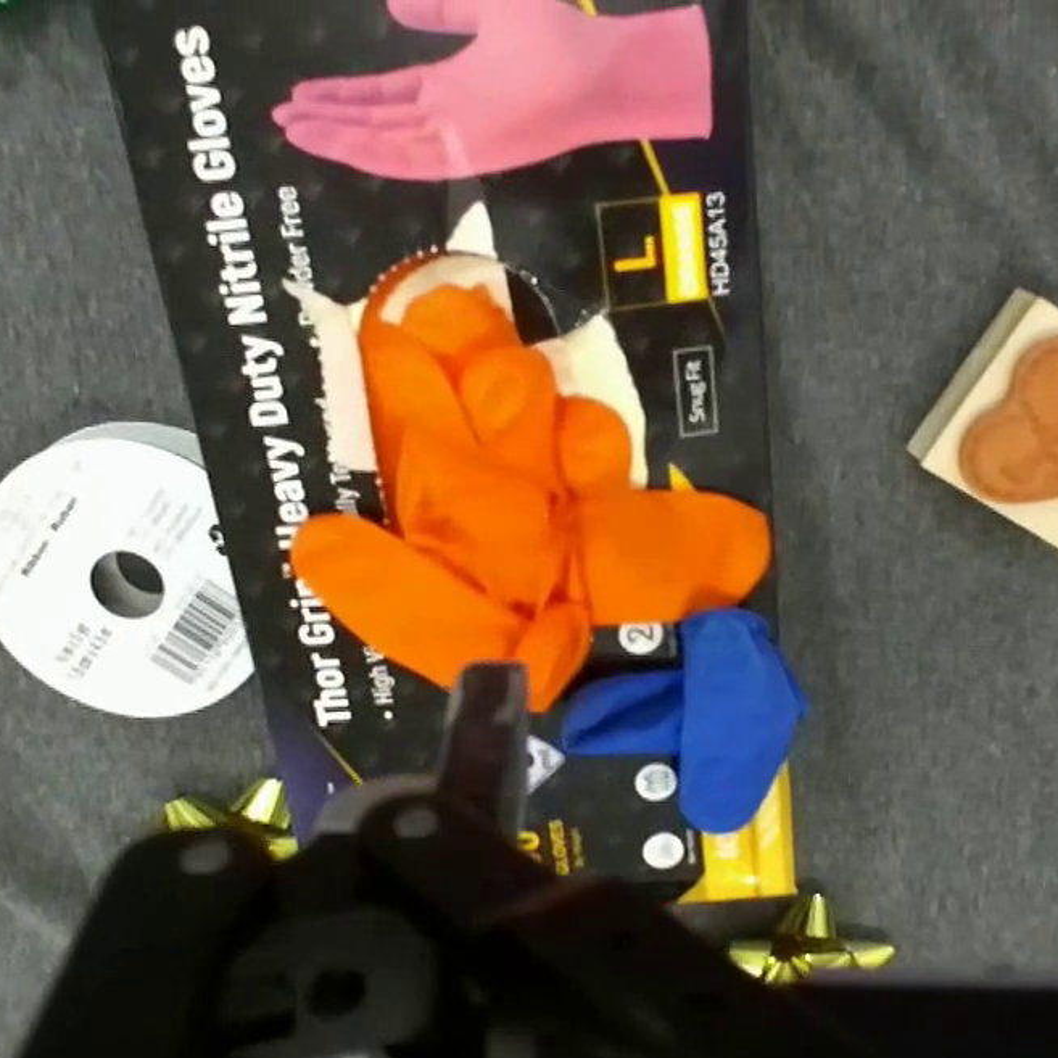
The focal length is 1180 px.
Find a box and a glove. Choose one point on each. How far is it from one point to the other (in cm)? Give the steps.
Box: pixel (364, 134), depth ~ 24.1 cm
Glove: pixel (564, 78), depth ~ 23.6 cm
Gap across the image ~ 4.2 cm
Depth gap = 24.1 - 23.6 = 0.5 cm
Total distance = sqrt(gap across the image**2 + depth gap**2) = sqrt(4.2**2 + 0.5**2) = 4.2 cm
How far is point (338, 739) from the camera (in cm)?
29.2
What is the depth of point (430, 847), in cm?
11.0
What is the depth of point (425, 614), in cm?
26.6
